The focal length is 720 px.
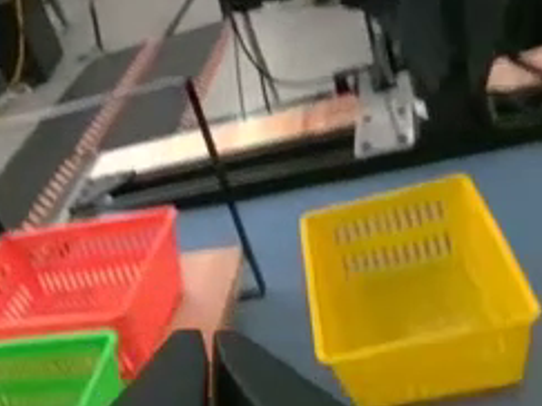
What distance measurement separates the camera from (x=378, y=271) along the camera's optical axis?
0.524 metres

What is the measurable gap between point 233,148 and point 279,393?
68.4 centimetres

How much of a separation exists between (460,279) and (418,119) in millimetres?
207

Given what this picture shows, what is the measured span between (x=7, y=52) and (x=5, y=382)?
3.805 m

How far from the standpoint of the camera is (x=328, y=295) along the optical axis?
0.490m

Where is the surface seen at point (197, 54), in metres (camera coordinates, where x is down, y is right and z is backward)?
(-0.711, -0.365, -3.495)

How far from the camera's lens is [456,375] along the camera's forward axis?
0.407 m

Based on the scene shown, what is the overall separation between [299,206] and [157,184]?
17.7cm

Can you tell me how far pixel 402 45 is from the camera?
0.283m

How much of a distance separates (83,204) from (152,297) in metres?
0.311

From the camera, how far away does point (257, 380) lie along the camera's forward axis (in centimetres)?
8.5

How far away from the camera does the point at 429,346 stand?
1.282 feet

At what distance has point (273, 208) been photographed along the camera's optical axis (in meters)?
0.651

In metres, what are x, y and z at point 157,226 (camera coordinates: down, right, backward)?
(0.017, -0.081, -0.506)

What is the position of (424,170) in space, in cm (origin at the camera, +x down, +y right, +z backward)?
(-2.6, 12.3, -63.1)

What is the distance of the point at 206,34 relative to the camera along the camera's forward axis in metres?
3.717

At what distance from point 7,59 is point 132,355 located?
3825 mm

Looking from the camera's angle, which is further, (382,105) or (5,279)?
(382,105)

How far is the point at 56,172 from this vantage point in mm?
2913
